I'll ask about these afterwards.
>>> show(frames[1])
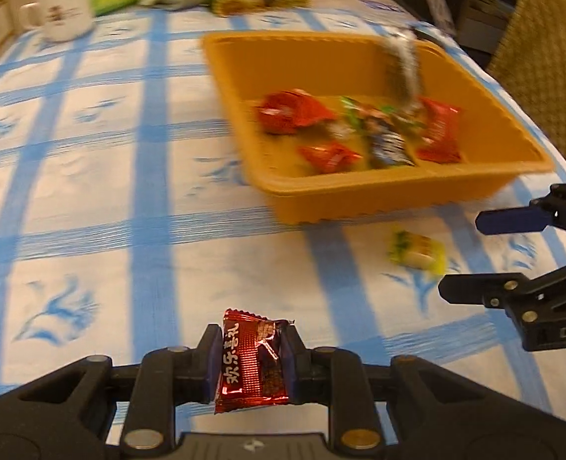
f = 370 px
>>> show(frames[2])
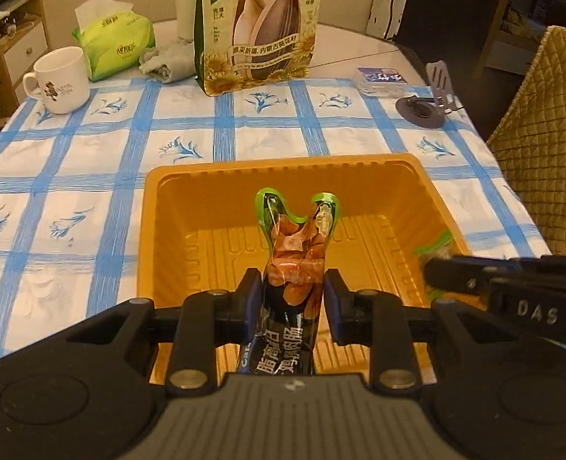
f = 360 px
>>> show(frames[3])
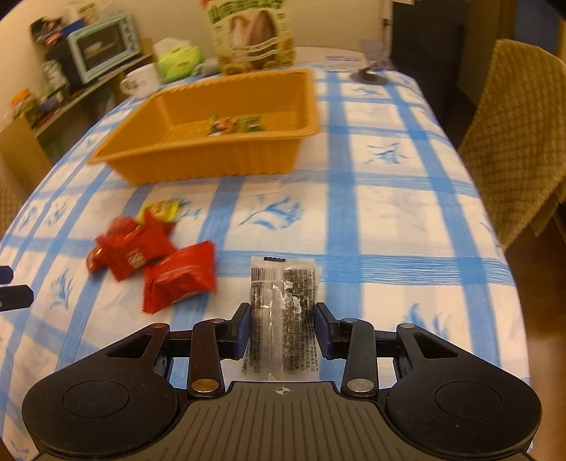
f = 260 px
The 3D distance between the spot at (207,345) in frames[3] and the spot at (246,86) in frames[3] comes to 0.394 metres.
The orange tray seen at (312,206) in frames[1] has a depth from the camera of 0.239 metres.
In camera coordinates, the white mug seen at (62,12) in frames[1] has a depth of 0.384 metres.
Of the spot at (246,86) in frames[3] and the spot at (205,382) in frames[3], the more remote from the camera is the spot at (246,86) in frames[3].
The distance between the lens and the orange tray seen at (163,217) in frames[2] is 0.304 metres.
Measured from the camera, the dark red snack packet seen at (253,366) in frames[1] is 0.136 metres away.
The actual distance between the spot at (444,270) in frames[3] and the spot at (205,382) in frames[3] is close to 0.209 metres.
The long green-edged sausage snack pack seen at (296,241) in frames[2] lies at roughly 0.158 metres from the camera.
